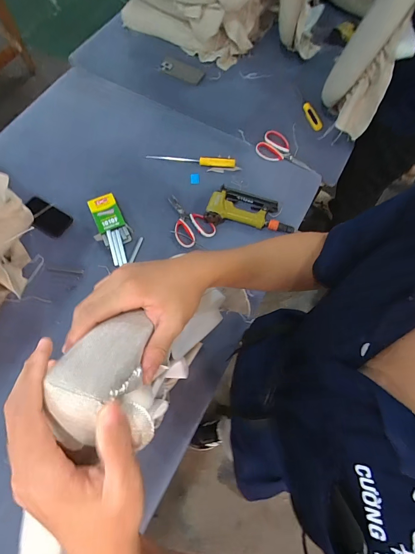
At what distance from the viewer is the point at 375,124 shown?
0.961 meters

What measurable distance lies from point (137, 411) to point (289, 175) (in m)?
0.906

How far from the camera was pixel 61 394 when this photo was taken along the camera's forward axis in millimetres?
212

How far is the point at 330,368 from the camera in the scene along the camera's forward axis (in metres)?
0.274

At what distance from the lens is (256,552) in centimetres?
125.2

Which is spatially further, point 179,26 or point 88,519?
point 179,26

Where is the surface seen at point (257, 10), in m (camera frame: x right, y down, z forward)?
(0.170, -0.904, 1.035)

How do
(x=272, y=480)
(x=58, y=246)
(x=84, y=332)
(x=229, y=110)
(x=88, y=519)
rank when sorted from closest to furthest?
(x=88, y=519), (x=84, y=332), (x=272, y=480), (x=58, y=246), (x=229, y=110)

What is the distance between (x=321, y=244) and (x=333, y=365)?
0.727 feet

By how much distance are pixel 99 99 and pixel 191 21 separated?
0.411m

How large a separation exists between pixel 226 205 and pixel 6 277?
0.595 metres

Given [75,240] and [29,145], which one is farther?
[29,145]

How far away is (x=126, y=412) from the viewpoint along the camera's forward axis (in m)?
0.217

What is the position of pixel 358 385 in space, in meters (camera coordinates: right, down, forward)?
(0.116, 0.083, 0.234)

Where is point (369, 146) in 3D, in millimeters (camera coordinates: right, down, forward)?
(554, -444, 1041)

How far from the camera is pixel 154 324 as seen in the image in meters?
0.304

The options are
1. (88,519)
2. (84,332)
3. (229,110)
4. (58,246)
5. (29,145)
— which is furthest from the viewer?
(229,110)

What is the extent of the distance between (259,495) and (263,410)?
18.2 centimetres

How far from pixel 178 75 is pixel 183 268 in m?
1.080

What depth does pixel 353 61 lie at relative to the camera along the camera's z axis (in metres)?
0.912

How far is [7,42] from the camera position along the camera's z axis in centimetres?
199.1

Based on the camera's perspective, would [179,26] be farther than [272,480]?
Yes

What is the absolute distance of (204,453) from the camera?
1.353 metres
